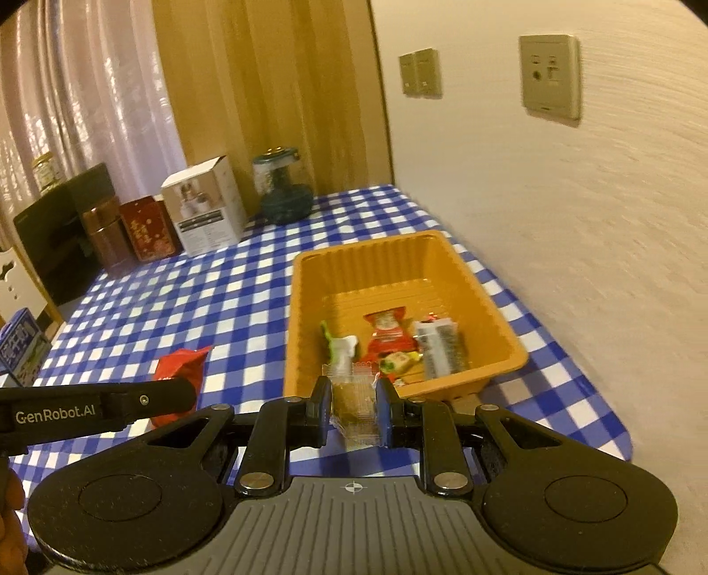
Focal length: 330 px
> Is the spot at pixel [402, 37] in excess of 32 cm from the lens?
Yes
